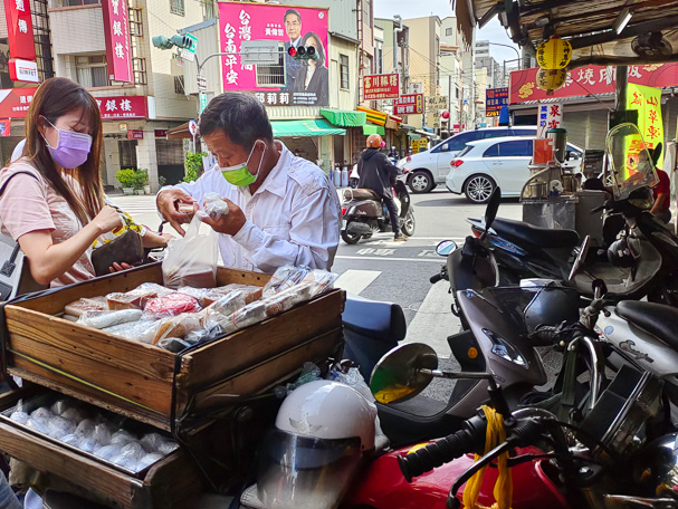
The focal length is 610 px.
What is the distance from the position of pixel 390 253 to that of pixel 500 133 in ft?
29.7

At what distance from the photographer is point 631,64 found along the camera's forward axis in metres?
8.89

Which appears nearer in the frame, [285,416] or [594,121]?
[285,416]

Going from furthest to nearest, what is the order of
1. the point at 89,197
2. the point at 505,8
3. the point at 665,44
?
the point at 665,44 > the point at 505,8 > the point at 89,197

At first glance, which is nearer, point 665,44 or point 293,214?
point 293,214

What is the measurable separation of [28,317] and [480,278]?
11.0ft

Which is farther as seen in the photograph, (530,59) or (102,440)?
(530,59)

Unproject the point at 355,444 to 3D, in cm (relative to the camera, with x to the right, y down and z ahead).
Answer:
(4, 47, 148)

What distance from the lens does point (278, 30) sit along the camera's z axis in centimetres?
2408

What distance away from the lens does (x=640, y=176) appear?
735 cm

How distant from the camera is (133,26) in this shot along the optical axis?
79.7 ft

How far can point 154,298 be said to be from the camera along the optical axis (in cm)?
177

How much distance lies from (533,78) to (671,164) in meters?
4.44

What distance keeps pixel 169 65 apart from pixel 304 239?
25.4 meters

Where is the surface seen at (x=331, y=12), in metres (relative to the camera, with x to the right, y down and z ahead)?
(-0.44, -11.75, 30.47)

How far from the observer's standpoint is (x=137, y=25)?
80.0 ft

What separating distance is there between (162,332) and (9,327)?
0.48m

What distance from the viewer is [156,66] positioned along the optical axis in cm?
2503

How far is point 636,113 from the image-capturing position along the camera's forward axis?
949cm

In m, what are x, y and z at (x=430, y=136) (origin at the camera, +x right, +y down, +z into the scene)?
(6.87, -8.88, 47.32)

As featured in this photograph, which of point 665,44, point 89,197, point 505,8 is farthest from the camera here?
point 665,44

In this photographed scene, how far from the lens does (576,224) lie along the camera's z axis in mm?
7731

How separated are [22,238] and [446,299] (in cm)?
520
